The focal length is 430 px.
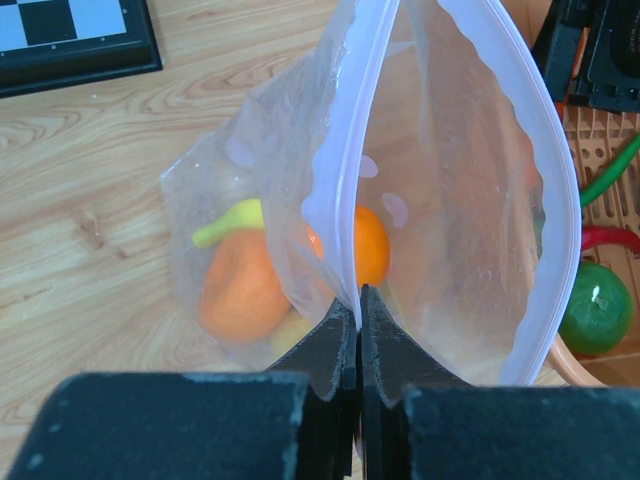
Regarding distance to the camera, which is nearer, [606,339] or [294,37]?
[606,339]

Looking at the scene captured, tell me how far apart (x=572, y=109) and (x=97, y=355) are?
0.47m

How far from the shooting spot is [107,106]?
38.8 cm

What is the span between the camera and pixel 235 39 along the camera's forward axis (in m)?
0.40

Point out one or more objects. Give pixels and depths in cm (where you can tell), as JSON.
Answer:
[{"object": "clear zip-top bag", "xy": [452, 190]}, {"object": "pale zipper", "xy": [357, 130], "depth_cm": 12.0}]

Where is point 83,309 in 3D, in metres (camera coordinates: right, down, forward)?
(-0.187, 0.056, 0.362)

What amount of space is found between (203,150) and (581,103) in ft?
1.00

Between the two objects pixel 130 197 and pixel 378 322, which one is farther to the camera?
pixel 130 197

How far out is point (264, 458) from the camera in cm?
3.1

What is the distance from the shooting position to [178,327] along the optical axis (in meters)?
0.36

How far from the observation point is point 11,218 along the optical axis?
1.211 feet

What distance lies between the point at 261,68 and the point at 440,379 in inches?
15.06

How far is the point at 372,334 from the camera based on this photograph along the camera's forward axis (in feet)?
0.32

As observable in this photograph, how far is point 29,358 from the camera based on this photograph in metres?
0.35

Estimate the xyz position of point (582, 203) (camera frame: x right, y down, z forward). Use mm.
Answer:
(243, -34, 376)

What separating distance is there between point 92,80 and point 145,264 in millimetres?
164

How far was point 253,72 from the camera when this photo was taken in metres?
0.40

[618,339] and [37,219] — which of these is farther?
[37,219]
